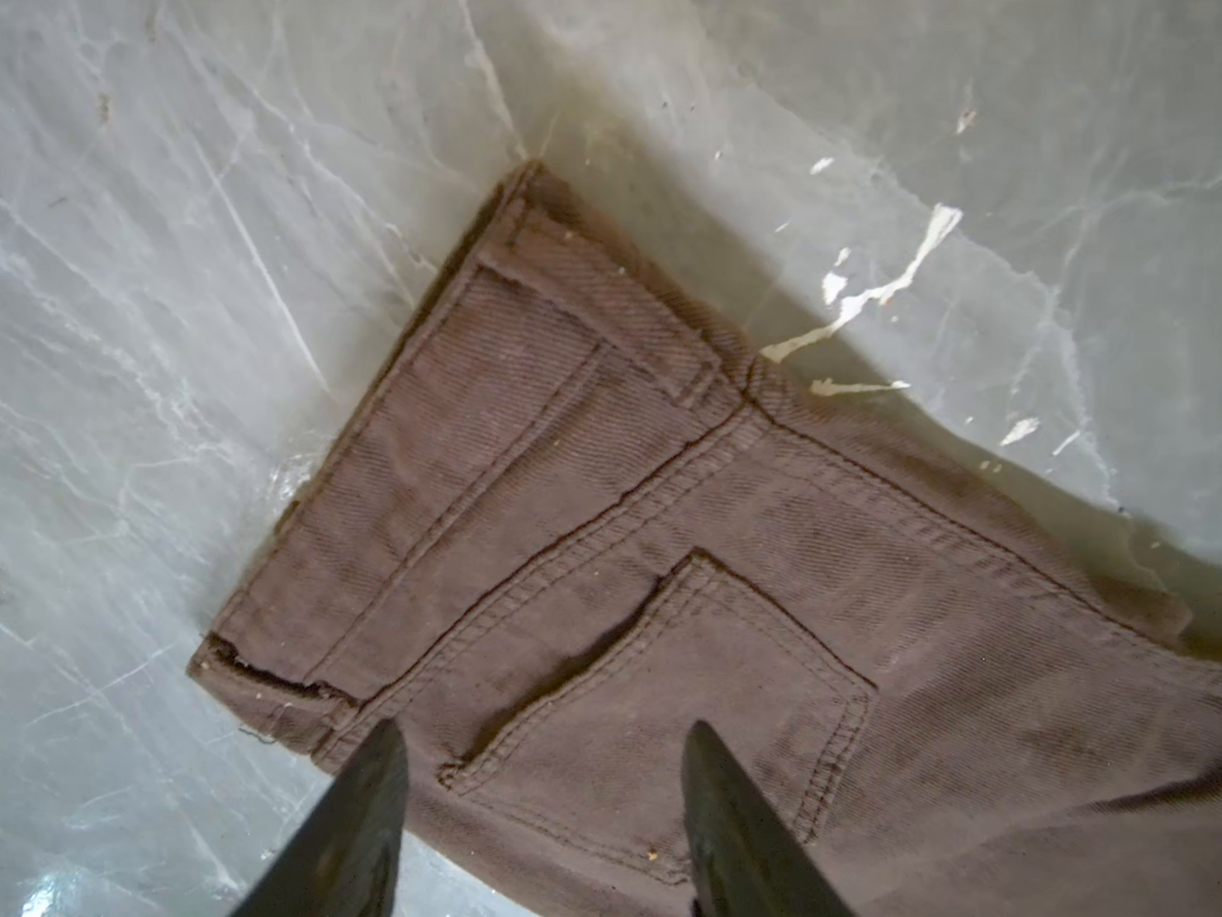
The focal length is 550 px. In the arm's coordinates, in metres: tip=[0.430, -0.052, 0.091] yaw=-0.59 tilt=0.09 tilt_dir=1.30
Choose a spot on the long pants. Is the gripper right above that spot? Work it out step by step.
Long pants: at (590, 491)
Where the gripper would land: (538, 525)
Gap right in the picture ~ 0.015 m
Gap up in the picture ~ 0.011 m
Picture right, in the arm's axes = (cos(yaw), sin(yaw)) = (cos(-0.59), sin(-0.59)) = (0.831, -0.556)
Picture up, in the arm's axes = (-sin(yaw), cos(yaw)) = (0.556, 0.831)
Move = gap right * picture right + gap up * picture up = 0.015 * (0.831, -0.556) + 0.011 * (0.556, 0.831) = (0.019, 0.001) m
Target = tip + move = (0.430, -0.052) + (0.019, 0.001) = (0.449, -0.051) m
Distance to move = sqrt(0.019**2 + 0.001**2) = 0.019 m
Lined up (within 0.02 m)? 0.019 < 0.02, so yes
